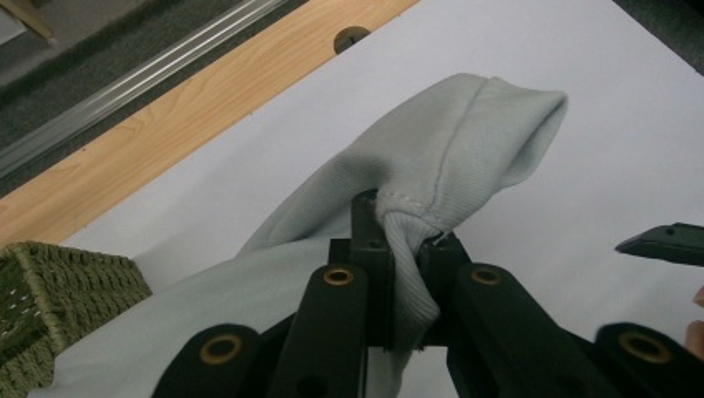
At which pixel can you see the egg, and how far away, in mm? Egg not visible
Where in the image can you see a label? Not in view
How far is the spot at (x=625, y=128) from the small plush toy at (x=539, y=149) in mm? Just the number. No small plush toy in this image
